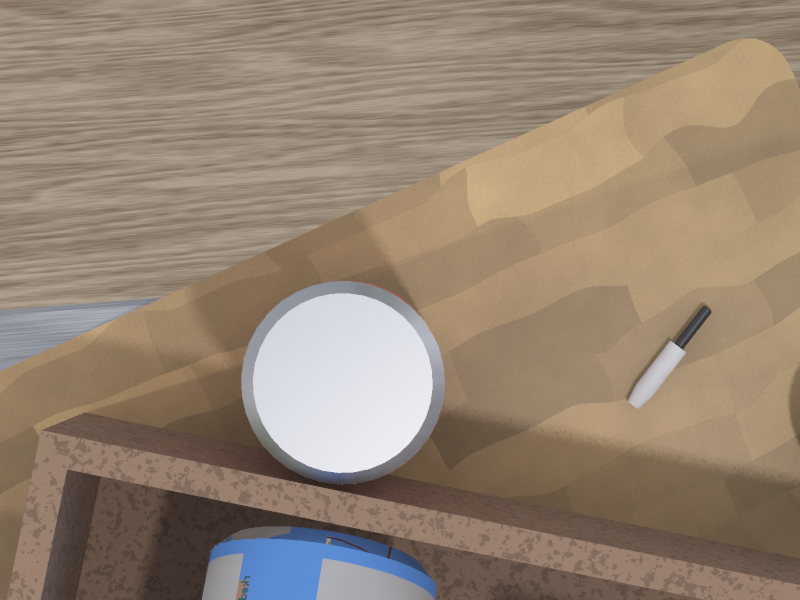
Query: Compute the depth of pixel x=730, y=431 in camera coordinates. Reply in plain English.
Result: The depth is 98.6 cm.
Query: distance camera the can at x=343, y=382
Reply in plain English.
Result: Estimated at 86.4 cm.
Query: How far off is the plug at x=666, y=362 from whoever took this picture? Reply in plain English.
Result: About 97.9 cm from the camera.
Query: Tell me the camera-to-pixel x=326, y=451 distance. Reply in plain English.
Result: 86.4 cm or so.
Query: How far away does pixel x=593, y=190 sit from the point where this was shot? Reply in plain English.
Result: I'd estimate 98.6 cm.
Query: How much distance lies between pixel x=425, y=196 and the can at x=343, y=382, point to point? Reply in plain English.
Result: Around 14.1 cm, point to point.
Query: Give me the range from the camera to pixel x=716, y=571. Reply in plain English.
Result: Pixel x=716, y=571 sits about 86.7 cm away.
